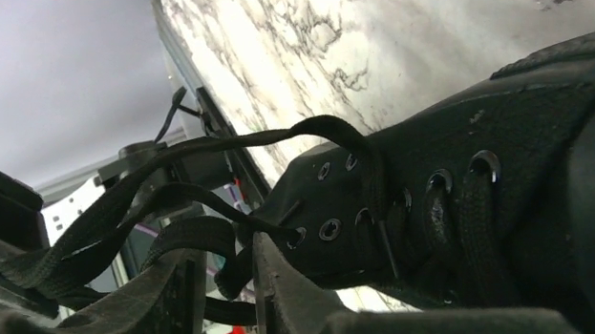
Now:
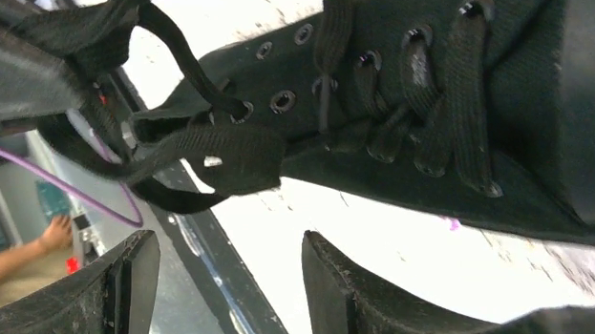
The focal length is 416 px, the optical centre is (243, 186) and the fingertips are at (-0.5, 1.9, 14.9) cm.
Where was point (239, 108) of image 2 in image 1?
[293, 235]
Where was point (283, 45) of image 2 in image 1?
[337, 168]
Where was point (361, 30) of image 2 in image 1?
[396, 163]
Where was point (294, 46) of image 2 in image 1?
[345, 171]
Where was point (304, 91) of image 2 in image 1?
[349, 220]
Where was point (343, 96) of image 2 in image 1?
[378, 236]
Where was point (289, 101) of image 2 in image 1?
[335, 231]
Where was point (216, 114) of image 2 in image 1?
[274, 243]
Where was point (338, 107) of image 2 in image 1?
[374, 247]
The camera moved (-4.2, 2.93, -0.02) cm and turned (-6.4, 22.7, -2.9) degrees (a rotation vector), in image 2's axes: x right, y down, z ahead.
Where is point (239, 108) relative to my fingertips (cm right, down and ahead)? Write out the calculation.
In image 1: (293, 235)
Lens distortion: small
With the camera's turn undone = (293, 235) rotated by (6.4, -22.7, 2.9) degrees = (124, 187)
Disparity in x = 124 - 239 = -115 px
Pixels from centre = 124 - 243 = -119 px
Depth = (focal length * move right - pixels from centre * move ahead) / disparity = (416 * (-4.2) - (-119) * (-0.02)) / (-115) = (-1747.2 - 2.38) / (-115) = -1749.58 / (-115) = 15.2 cm
Right of the camera = (x - centre x) * depth / focal length = (239 - 243) * 15.2 / 416 = -0.1 cm
Down from the camera = (y - centre y) * depth / focal length = (108 - 186) * 15.2 / 416 = -2.8 cm
Offset = (right, down, depth) - fingertips = (-0.1, -2.8, 15.2) - (-0.5, 1.9, 14.9) = (0.4, -4.7, 0.3) cm
If I closed now, would that point be between the fingertips? no
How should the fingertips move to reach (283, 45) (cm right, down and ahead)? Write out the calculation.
In image 1: (337, 168)
Lens distortion: small
With the camera's turn undone = (337, 168) rotated by (6.4, -22.7, 2.9) degrees = (172, 121)
Disparity in x = 172 - 283 = -111 px
Pixels from centre = 172 - 243 = -71 px
Depth = (focal length * move right - pixels from centre * move ahead) / disparity = (416 * (-4.2) - (-71) * (-0.02)) / (-111) = (-1747.2 - 1.42) / (-111) = -1748.62 / (-111) = 15.8 cm
Right of the camera = (x - centre x) * depth / focal length = (283 - 243) * 15.8 / 416 = 1.5 cm
Down from the camera = (y - centre y) * depth / focal length = (45 - 186) * 15.8 / 416 = -5.4 cm
Offset = (right, down, depth) - fingertips = (1.5, -5.4, 15.8) - (-0.5, 1.9, 14.9) = (2.0, -7.3, 0.9) cm
If I closed now, would that point be between the fingertips? no
